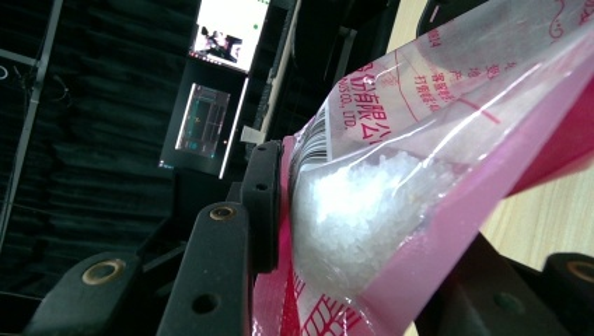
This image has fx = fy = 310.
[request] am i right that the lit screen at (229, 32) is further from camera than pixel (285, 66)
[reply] Yes.
